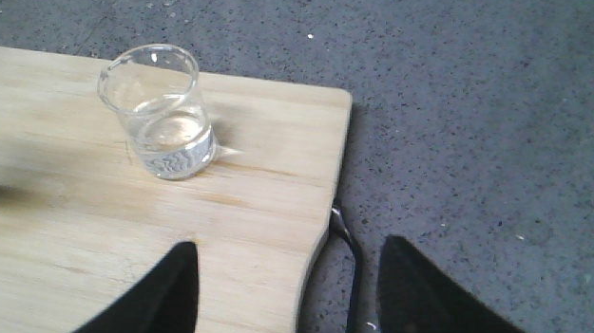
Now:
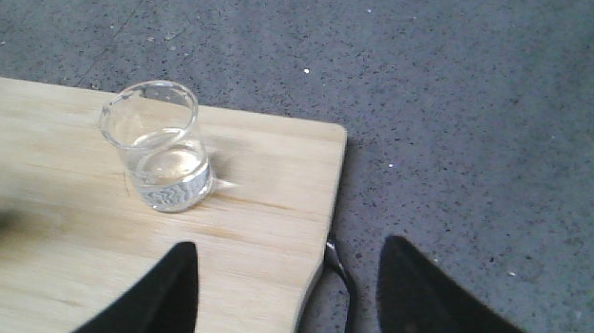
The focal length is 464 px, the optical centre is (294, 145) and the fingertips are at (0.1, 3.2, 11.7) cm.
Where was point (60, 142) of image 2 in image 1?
[60, 111]
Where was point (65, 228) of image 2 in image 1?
[68, 196]
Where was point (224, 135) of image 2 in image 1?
[226, 101]
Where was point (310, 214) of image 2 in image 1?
[315, 180]
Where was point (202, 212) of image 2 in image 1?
[206, 179]
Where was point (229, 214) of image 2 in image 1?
[233, 181]
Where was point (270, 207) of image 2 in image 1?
[274, 173]
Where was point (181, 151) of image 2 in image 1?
[182, 118]
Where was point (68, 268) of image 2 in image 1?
[73, 236]
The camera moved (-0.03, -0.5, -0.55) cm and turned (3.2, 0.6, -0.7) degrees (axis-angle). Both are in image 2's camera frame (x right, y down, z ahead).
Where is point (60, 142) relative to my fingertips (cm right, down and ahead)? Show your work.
In image 1: (60, 111)
Lens distortion: small
With the camera's turn undone = (60, 111) rotated by (-3.2, -0.6, 0.7) degrees = (55, 134)
Parallax in y = 134 - 142 = -8 px, too small to triangulate
Depth ≈ 30.7 cm
Right of the camera ≈ -15.3 cm
Down from the camera ≈ -0.2 cm
From the fingertips = (right, down, depth) - fingertips = (-15.3, -0.2, 30.7) - (0.1, 3.2, 11.7) = (-15.4, -3.4, 19.0) cm
Between the fingers? no
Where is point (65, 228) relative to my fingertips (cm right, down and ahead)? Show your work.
In image 1: (68, 196)
Lens distortion: small
With the camera's turn undone = (68, 196) rotated by (-3.2, -0.6, 0.7) degrees = (59, 220)
Parallax in y = 220 - 228 = -8 px, too small to triangulate
Depth ≈ 26.3 cm
Right of the camera ≈ -12.8 cm
Down from the camera ≈ 4.6 cm
From the fingertips = (right, down, depth) - fingertips = (-12.8, 4.6, 26.3) - (0.1, 3.2, 11.7) = (-12.9, 1.4, 14.6) cm
Between the fingers? no
